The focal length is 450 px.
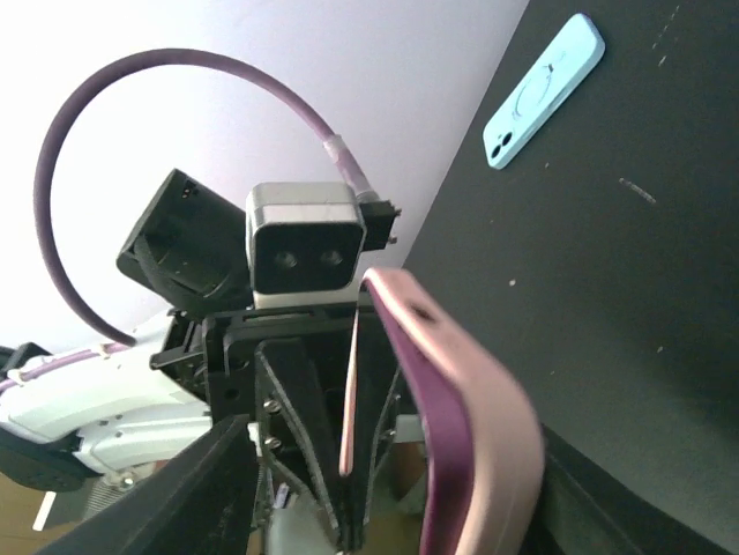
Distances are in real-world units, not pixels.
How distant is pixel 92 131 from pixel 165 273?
45.1 cm

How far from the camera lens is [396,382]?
188mm

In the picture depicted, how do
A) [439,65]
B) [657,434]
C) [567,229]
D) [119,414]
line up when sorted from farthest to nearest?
[439,65] > [119,414] > [567,229] > [657,434]

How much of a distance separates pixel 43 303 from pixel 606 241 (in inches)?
28.45

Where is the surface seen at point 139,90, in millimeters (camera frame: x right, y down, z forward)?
(-283, -236, 561)

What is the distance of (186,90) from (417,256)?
1.212ft

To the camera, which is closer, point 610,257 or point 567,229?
point 610,257

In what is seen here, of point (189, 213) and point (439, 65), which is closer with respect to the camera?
point (189, 213)

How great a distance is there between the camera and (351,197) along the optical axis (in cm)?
17.3

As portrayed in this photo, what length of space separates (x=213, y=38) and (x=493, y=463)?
62.4cm

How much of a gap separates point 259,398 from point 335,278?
64 mm

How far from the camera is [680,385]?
244 millimetres

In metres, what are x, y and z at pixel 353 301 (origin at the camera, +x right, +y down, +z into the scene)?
(-0.005, 0.011, 0.219)

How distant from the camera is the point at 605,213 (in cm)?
33.2

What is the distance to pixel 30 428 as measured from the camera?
36.7 cm

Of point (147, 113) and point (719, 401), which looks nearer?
point (719, 401)

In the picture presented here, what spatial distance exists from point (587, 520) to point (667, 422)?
236 millimetres

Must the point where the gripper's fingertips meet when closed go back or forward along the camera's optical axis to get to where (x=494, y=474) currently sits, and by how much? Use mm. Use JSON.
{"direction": "back", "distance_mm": 34}

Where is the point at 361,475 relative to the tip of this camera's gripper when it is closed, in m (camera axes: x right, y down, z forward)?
(-0.004, 0.033, 0.057)

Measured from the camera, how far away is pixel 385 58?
0.601m

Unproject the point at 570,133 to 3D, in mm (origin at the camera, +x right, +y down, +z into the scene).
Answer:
(183, -129, 398)

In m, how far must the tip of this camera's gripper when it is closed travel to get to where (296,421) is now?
0.079

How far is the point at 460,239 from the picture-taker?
0.525 m

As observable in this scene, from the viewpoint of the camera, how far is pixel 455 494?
0.209 feet

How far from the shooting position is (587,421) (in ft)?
0.957

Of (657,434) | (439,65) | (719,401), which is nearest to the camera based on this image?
(719,401)

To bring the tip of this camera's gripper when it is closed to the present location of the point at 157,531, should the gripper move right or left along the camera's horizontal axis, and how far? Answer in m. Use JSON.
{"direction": "left", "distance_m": 0.028}
